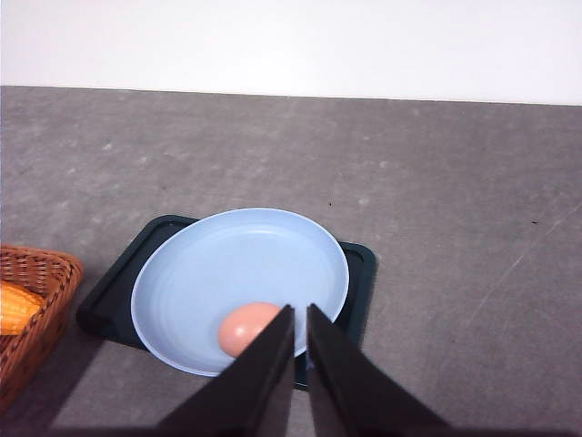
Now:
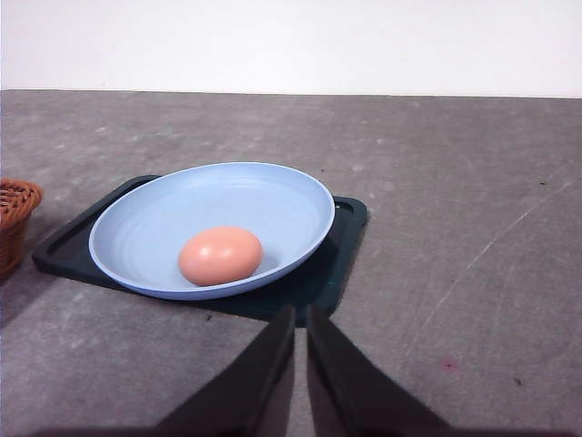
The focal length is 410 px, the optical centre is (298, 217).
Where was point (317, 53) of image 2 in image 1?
[318, 57]
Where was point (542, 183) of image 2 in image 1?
[534, 222]
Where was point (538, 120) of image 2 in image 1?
[534, 137]
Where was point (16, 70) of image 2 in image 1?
[6, 67]
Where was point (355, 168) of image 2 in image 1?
[361, 202]
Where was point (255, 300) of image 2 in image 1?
hidden
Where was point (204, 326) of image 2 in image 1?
hidden
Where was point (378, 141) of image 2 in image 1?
[381, 165]
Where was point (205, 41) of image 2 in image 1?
[202, 42]
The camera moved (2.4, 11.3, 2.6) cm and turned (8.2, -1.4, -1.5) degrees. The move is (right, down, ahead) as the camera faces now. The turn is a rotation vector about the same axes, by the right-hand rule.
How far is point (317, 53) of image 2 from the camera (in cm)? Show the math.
In image 1: (318, 57)
Lens distortion: small
With the camera's turn undone = (318, 57) rotated by (-8.2, 1.4, 1.5) degrees = (330, 122)
Disparity in y = 122 - 53 = 69 px
Pixels from centre = 122 - 217 = -95 px
Depth = (focal length * move down - pixels from centre * move ahead) / disparity = (410 * 11.3 - (-95) * 2.6) / 69 = (4633 - (-247)) / 69 = 4880 / 69 = 70.7 cm
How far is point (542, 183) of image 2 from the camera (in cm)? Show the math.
In image 1: (534, 222)
Lens distortion: small
With the camera's turn undone = (534, 222) rotated by (-8.2, 1.4, 1.5) degrees = (550, 288)
Disparity in y = 288 - 183 = 105 px
Pixels from centre = 288 - 217 = 71 px
Depth = (focal length * move down - pixels from centre * move ahead) / disparity = (410 * 11.3 - 71 * 2.6) / 105 = (4633 - 184.6) / 105 = 4448.4 / 105 = 42.4 cm
